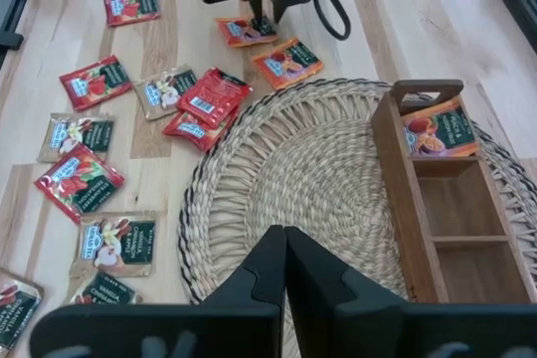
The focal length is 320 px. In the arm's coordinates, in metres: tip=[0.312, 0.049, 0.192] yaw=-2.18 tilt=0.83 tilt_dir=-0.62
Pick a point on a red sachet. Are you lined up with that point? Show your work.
Red sachet: at (210, 99)
Spot straight below the gripper: (262, 305)
Gap right in the picture ≈ -0.060 m
Gap up in the picture ≈ 0.228 m
Picture right, in the arm's axes = (cos(yaw), sin(yaw)) = (cos(-2.18), sin(-2.18)) = (-0.572, -0.820)
Picture up, in the arm's axes = (-sin(yaw), cos(yaw)) = (0.820, -0.572)
Move = gap right × picture right + gap up × picture up = -0.060 × (-0.572, -0.820) + 0.228 × (0.820, -0.572) = (0.221, -0.081) m
Target = tip + move = (0.312, 0.049) + (0.221, -0.081) = (0.533, -0.032) m
Length of the move = √(0.221² + (-0.081)²) = 0.235 m
Lined up (within 0.02 m)? 0.235 ≥ 0.02, so no
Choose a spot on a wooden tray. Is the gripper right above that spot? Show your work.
Wooden tray: at (462, 264)
Spot straight below the gripper: (262, 305)
Gap right in the picture ≈ 0.188 m
Gap up in the picture ≈ 0.035 m
Picture right, in the arm's axes = (cos(yaw), sin(yaw)) = (cos(-2.18), sin(-2.18)) = (-0.572, -0.820)
Picture up, in the arm's axes = (-sin(yaw), cos(yaw)) = (0.820, -0.572)
Move = gap right × picture right + gap up × picture up = 0.188 × (-0.572, -0.820) + 0.035 × (0.820, -0.572) = (-0.079, -0.174) m
Target = tip + move = (0.312, 0.049) + (-0.079, -0.174) = (0.233, -0.125) m
Length of the move = √((-0.079)² + (-0.174)²) = 0.191 m
Lined up (within 0.02 m)? 0.191 ≥ 0.02, so no
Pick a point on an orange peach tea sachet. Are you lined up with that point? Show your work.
Orange peach tea sachet: at (289, 63)
Spot straight below the gripper: (262, 305)
Gap right in the picture ≈ 0.039 m
Gap up in the picture ≈ 0.298 m
Picture right, in the arm's axes = (cos(yaw), sin(yaw)) = (cos(-2.18), sin(-2.18)) = (-0.572, -0.820)
Picture up, in the arm's axes = (-sin(yaw), cos(yaw)) = (0.820, -0.572)
Move = gap right × picture right + gap up × picture up = 0.039 × (-0.572, -0.820) + 0.298 × (0.820, -0.572) = (0.222, -0.202) m
Target = tip + move = (0.312, 0.049) + (0.222, -0.202) = (0.534, -0.153) m
Length of the move = √(0.222² + (-0.202)²) = 0.300 m
Lined up (within 0.02 m)? 0.300 ≥ 0.02, so no
